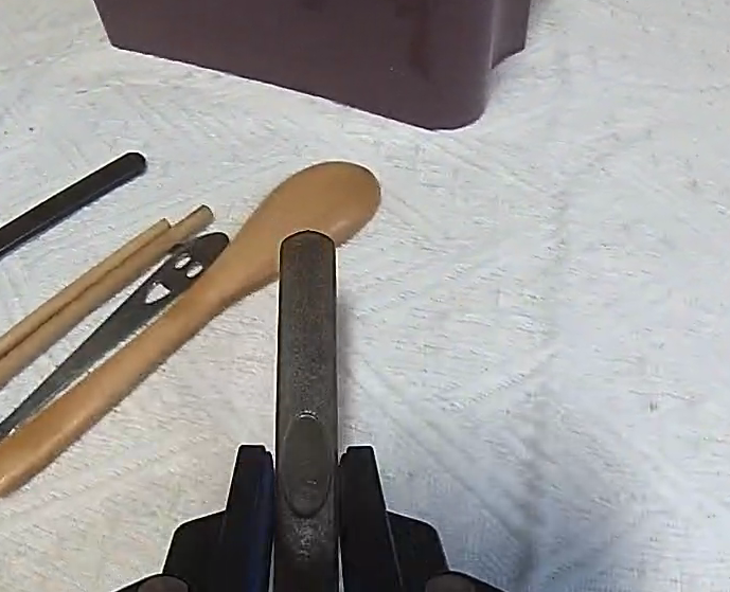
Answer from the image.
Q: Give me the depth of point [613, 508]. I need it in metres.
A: 0.137 metres.
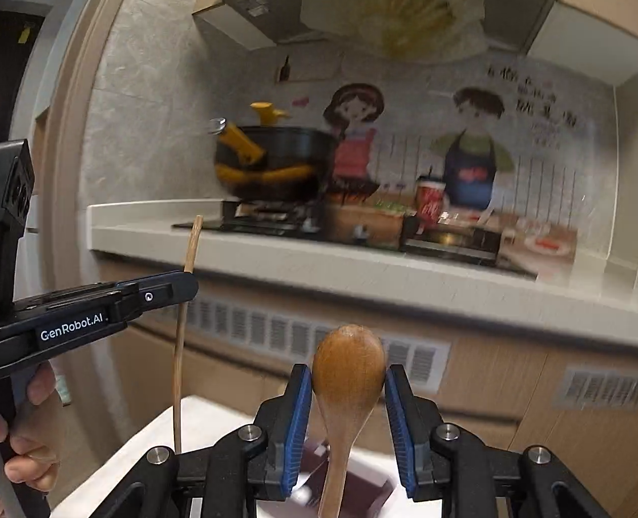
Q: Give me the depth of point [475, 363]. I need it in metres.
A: 0.377 metres.
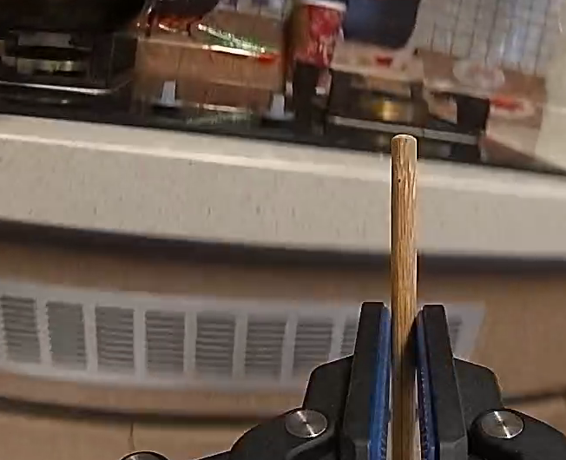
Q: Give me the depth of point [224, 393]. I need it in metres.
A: 0.407 metres.
